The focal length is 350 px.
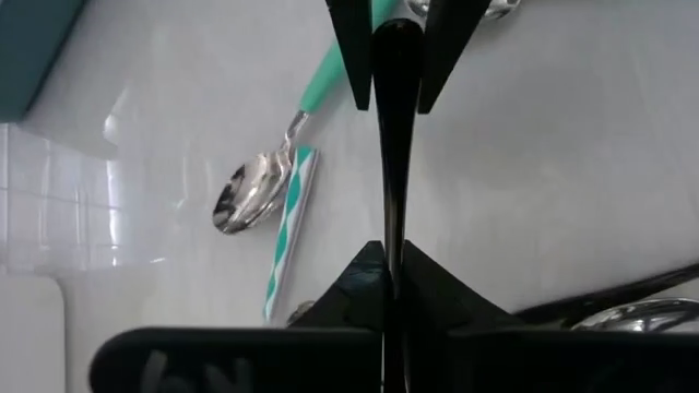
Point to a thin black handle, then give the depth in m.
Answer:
[390, 153], 0.095 m

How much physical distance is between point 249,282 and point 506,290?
0.455 feet

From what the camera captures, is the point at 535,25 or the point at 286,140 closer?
the point at 535,25

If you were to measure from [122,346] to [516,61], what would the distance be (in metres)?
0.19

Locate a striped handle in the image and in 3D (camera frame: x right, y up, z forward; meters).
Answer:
[286, 228], at (-0.035, -0.015, 0.190)

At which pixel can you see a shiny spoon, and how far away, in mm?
(250, 191), 193 mm

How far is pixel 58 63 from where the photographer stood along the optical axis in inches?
11.53

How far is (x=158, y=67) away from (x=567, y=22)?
0.26m

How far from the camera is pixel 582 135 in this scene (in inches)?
6.12

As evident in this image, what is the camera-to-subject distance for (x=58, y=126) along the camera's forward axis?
0.28 meters

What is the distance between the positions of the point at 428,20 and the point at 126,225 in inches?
9.64

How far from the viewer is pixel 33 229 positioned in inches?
11.13

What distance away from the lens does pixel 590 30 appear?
6.23 inches

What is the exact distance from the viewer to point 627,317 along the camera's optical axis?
0.436 ft

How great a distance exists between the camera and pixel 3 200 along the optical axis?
300mm

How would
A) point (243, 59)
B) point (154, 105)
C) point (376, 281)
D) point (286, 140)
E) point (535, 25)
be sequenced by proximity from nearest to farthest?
point (376, 281), point (535, 25), point (286, 140), point (243, 59), point (154, 105)

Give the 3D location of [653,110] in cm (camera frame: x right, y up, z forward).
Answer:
(12.7, 3.8, 14.7)

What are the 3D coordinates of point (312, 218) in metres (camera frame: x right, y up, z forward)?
(-0.022, -0.010, 0.197)

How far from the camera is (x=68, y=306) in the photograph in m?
0.26
